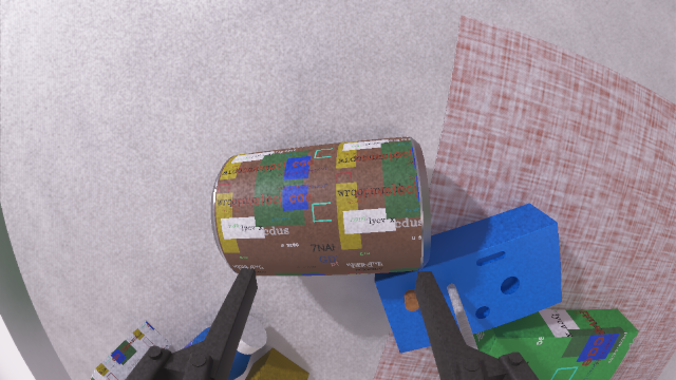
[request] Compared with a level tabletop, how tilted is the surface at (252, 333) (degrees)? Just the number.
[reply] 90
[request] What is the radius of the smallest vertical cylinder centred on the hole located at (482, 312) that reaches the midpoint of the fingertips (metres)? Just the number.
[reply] 0.100
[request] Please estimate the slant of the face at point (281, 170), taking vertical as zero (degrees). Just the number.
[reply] 39
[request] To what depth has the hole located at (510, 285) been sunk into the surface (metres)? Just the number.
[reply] 0.009
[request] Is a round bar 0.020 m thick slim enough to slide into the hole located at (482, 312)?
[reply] nope
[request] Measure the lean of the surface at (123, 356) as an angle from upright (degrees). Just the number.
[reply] 0
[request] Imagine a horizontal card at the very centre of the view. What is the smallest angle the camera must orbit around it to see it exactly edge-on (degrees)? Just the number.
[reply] 74
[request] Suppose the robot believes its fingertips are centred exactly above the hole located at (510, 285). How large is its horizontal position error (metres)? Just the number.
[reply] 0.105
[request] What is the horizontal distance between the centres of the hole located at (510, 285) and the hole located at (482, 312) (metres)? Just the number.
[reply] 0.024
